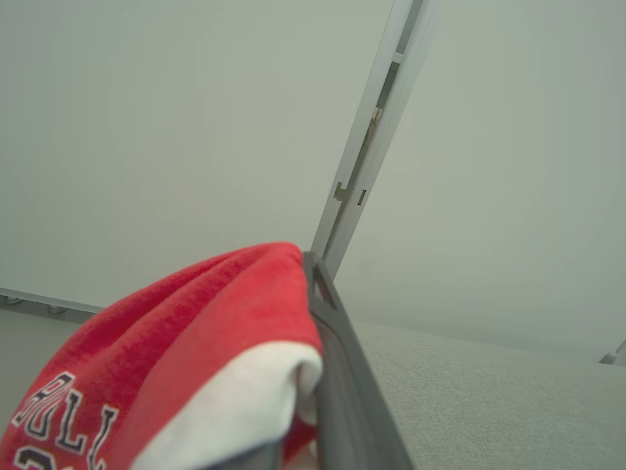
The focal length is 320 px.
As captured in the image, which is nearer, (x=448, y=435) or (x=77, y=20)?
(x=448, y=435)

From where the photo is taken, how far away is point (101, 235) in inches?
23.92

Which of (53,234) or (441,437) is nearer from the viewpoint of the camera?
(441,437)

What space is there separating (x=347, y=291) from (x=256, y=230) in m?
0.257

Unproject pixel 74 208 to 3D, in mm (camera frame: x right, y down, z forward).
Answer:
(-462, -51, 578)

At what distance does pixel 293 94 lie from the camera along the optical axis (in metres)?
0.563

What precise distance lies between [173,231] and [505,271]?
29.56 inches

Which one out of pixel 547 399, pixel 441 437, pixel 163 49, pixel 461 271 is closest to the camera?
pixel 441 437

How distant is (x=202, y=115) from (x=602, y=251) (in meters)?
0.944

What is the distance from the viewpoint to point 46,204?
566mm

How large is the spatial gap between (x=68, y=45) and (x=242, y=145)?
320 millimetres

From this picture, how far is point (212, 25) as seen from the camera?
496 millimetres

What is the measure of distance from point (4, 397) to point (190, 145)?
21.98 inches

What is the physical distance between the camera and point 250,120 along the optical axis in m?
0.569

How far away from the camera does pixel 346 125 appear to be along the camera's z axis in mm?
602

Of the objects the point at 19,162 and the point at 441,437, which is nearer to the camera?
the point at 441,437

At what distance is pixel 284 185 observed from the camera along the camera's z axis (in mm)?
629

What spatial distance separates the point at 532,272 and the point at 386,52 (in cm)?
60.6

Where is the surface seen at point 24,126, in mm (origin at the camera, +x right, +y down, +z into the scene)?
(-507, -192, 506)

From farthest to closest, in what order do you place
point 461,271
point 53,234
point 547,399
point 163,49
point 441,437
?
1. point 461,271
2. point 53,234
3. point 163,49
4. point 547,399
5. point 441,437

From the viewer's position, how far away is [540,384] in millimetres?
449

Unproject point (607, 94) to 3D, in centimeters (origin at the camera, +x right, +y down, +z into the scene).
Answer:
(56.9, -27.1, 63.1)

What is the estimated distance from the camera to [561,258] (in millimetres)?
779
